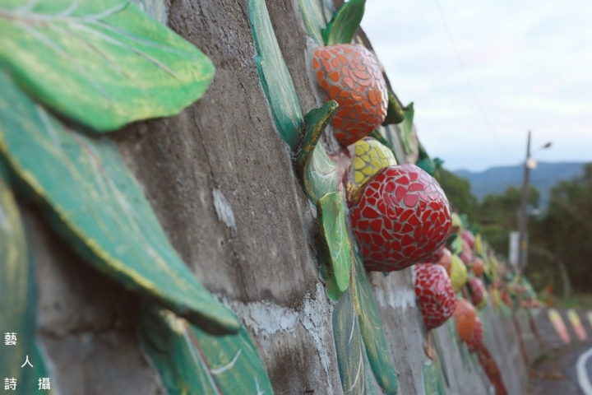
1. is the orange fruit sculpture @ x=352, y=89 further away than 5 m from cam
no
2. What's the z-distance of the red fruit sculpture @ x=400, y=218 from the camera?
~2.63 m
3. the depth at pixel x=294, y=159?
~2.36 m
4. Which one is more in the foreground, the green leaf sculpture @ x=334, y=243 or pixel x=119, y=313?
pixel x=119, y=313
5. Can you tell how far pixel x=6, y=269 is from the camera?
~1.51 m
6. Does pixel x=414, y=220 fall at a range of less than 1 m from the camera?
no
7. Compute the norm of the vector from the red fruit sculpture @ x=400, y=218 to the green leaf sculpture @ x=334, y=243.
~0.35 m
